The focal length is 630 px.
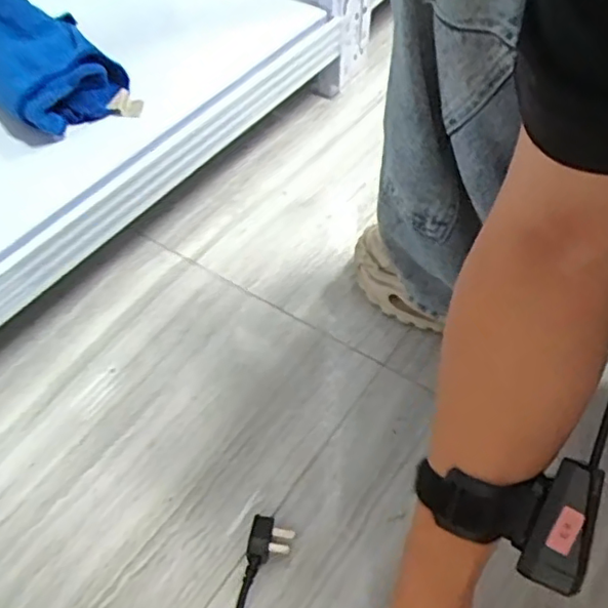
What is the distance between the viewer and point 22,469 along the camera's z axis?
1.887 feet

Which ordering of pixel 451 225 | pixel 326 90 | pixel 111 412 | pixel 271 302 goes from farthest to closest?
pixel 326 90
pixel 271 302
pixel 111 412
pixel 451 225

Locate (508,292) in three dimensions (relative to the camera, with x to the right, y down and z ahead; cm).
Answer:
(10.2, -0.5, 31.3)

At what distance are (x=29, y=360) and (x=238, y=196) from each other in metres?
0.32

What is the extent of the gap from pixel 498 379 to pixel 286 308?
39.0 centimetres

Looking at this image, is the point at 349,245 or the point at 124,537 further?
the point at 349,245

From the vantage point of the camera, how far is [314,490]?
1.820ft

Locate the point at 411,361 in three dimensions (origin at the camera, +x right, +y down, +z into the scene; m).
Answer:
(0.110, 0.059, 0.639)

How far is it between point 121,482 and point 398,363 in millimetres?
289

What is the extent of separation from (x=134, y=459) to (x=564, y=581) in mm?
386

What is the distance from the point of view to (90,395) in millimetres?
627

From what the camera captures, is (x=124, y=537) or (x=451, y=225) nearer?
(x=451, y=225)

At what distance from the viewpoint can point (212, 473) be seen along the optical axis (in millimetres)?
570

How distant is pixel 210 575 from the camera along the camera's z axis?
0.51m

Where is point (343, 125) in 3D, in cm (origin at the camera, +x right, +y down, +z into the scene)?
(5.7, -25.1, 90.3)

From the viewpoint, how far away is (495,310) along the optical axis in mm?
317

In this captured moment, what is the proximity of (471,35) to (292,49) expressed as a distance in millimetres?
509

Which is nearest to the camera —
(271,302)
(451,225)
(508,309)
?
(508,309)

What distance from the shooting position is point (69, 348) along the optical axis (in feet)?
2.17

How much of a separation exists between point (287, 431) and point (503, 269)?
0.33m

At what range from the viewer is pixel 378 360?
0.64 metres

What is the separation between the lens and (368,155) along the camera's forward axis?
2.806 feet

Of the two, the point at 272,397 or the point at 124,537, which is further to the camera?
the point at 272,397
